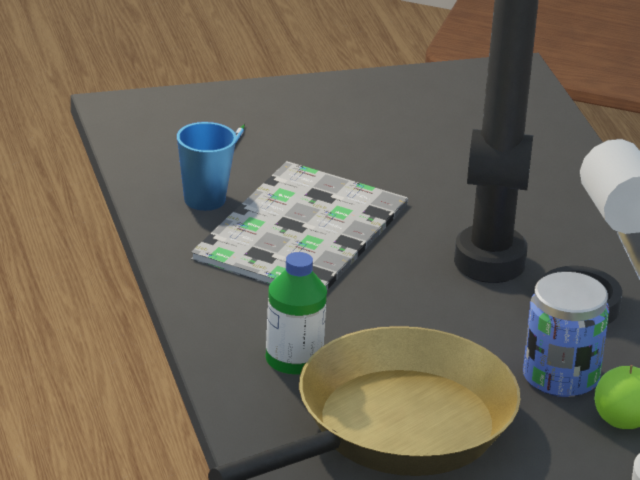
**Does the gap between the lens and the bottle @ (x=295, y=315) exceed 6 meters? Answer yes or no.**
No.

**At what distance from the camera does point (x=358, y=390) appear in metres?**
2.85 meters.

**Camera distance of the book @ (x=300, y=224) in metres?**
3.12 meters.

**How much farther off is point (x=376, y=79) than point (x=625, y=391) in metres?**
0.69 meters.

